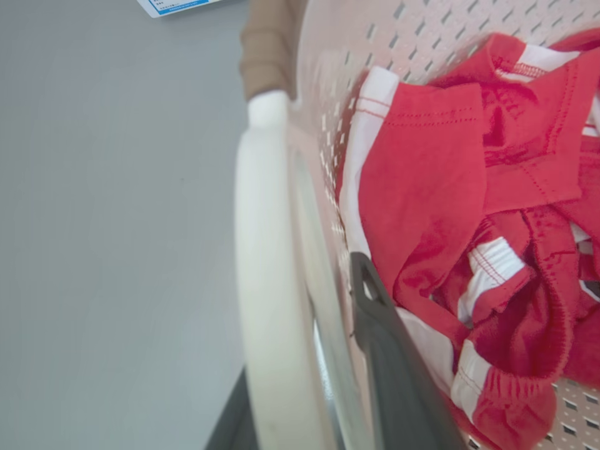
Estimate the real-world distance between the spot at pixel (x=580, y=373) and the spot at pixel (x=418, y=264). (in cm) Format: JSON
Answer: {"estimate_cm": 10.0}
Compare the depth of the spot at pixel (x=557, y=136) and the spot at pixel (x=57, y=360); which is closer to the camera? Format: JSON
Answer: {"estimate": "spot at pixel (x=557, y=136)"}
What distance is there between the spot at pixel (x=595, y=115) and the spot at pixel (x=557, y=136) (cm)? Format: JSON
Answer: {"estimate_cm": 3.0}
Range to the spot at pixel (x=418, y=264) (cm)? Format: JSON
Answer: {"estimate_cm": 13.2}
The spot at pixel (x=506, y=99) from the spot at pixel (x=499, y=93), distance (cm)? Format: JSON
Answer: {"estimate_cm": 0.4}
